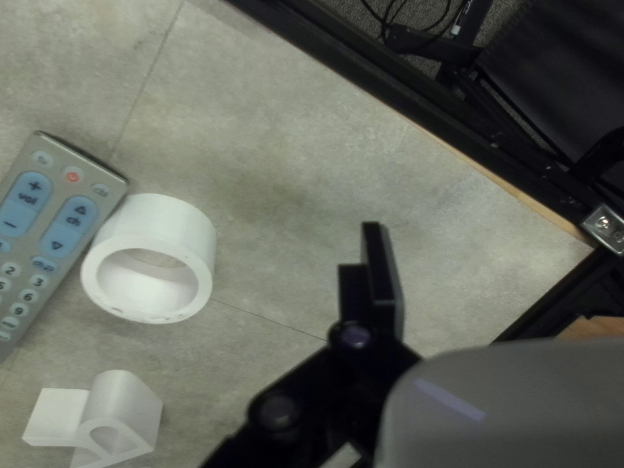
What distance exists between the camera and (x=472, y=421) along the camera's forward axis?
70 millimetres

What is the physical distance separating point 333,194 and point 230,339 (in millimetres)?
137

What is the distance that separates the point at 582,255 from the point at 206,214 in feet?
0.825

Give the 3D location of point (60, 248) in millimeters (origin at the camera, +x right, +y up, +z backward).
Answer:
(-133, -8, -277)

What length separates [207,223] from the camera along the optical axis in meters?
0.293

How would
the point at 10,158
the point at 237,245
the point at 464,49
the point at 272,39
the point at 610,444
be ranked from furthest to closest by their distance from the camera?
the point at 464,49
the point at 237,245
the point at 10,158
the point at 272,39
the point at 610,444

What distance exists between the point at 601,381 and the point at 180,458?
1.427 ft

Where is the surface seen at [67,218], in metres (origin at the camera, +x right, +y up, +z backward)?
(-0.125, 0.008, -0.267)

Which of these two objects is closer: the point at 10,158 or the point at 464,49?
the point at 10,158

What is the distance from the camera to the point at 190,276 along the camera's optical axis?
0.289 metres

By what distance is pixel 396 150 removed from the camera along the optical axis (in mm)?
281

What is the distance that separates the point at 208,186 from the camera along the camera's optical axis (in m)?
0.286

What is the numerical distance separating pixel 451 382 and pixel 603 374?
23 mm

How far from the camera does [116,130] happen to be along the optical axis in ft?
0.865

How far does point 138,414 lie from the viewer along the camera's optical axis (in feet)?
1.196

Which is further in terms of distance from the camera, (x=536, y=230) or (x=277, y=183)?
(x=536, y=230)

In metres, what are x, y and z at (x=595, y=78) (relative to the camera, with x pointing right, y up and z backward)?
(0.494, 0.272, -0.847)

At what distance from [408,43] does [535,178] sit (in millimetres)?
989

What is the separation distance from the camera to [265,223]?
304mm

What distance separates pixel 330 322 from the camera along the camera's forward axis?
357 millimetres

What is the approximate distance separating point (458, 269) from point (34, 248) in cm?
25.4

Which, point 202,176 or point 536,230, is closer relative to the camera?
point 202,176

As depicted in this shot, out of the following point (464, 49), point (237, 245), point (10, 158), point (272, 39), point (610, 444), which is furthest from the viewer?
point (464, 49)
